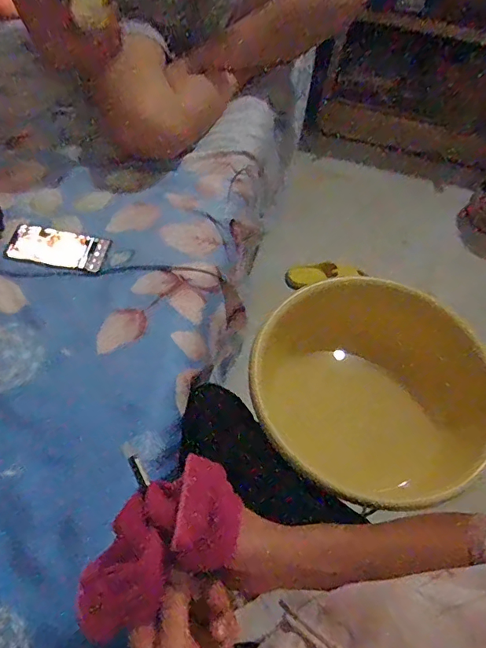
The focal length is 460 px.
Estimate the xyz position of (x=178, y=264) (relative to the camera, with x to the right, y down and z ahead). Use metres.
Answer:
(-0.107, -0.096, 0.771)

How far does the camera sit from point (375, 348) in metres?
0.78

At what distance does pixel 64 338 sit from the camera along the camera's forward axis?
0.68 metres

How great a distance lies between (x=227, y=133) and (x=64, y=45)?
346 millimetres

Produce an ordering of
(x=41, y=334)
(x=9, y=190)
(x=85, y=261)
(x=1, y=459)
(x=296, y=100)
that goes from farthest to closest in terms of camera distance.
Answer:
(x=296, y=100) > (x=9, y=190) > (x=85, y=261) > (x=41, y=334) > (x=1, y=459)

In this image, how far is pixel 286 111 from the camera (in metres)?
1.16

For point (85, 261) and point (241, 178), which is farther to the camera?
point (241, 178)

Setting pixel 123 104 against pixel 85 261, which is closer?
pixel 85 261

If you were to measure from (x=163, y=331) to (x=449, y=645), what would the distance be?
0.53m

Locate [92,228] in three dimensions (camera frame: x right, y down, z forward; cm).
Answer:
(-25.6, -15.9, 78.9)

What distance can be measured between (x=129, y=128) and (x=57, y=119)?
14.2 centimetres

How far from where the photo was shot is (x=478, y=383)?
2.337 ft

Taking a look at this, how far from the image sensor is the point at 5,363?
641 mm

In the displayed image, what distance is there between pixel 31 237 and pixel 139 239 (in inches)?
7.01

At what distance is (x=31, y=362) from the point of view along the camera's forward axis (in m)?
0.65

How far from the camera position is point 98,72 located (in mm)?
923

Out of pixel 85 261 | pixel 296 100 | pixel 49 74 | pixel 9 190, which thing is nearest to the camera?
pixel 85 261

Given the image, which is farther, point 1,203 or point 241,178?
point 241,178

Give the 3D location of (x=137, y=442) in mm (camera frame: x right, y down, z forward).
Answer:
(-146, 164, 617)

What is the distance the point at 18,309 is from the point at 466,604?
2.182 ft

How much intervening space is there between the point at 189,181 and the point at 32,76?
39.8 centimetres

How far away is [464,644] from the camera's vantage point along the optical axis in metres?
0.25

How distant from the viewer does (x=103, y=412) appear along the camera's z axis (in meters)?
0.63
